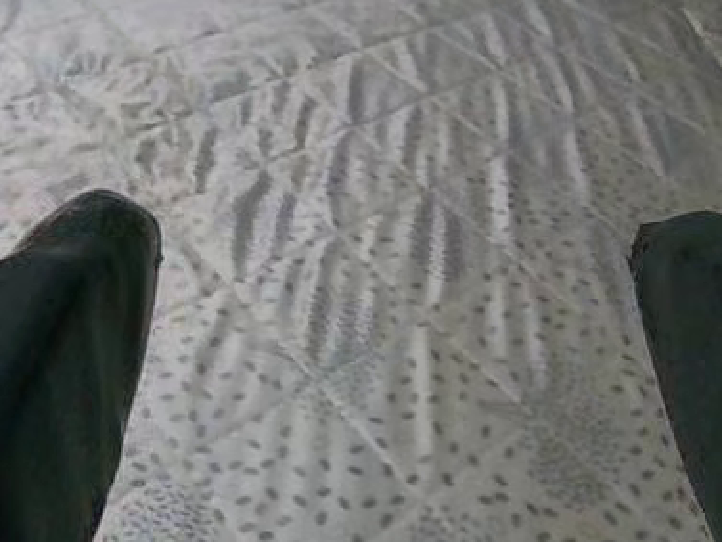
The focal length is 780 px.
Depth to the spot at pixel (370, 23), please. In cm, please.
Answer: 79.3 cm.
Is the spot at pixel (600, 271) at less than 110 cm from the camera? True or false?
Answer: True.
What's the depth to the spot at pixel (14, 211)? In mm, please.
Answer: 570 mm.
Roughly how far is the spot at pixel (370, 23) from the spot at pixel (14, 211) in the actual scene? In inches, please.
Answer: 16.1 in.
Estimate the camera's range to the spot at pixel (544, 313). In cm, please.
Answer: 56.5 cm.
